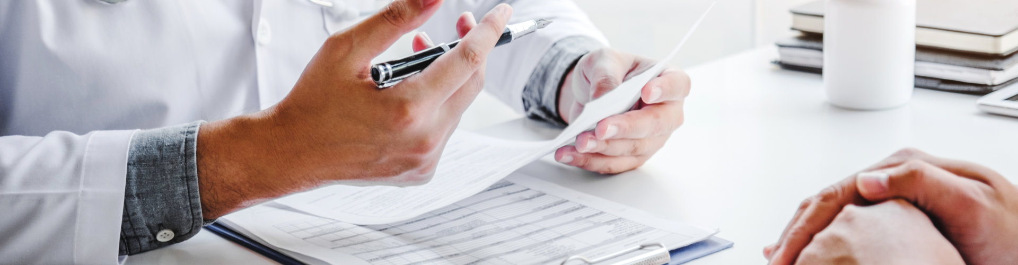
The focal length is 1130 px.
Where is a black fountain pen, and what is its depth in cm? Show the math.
Position in the image: (432, 53)
Endpoints: (371, 78), (551, 20)
Span in the image = sqrt((551 - 371)^2 + (78 - 20)^2) = 189 px
Actual span ≈ 13.0 cm
Distance from the camera = focal length * actual span / span in the image = 1130 * 13.0 / 189 = 77.7 cm
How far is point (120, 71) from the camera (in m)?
0.969
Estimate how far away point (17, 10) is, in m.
0.935
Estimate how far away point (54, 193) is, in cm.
79.2
